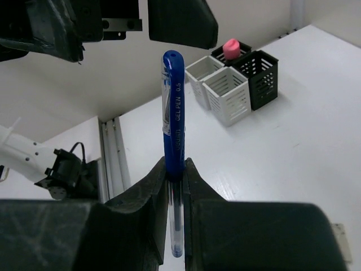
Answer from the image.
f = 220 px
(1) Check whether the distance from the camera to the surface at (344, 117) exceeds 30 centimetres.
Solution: yes
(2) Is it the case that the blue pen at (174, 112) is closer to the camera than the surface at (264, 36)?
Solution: yes
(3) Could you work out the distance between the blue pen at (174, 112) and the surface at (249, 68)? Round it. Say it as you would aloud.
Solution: fifty-three centimetres
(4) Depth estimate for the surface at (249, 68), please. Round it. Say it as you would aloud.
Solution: fifty-seven centimetres
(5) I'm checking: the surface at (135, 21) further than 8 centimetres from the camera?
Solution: yes
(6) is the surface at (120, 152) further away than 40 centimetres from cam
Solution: yes
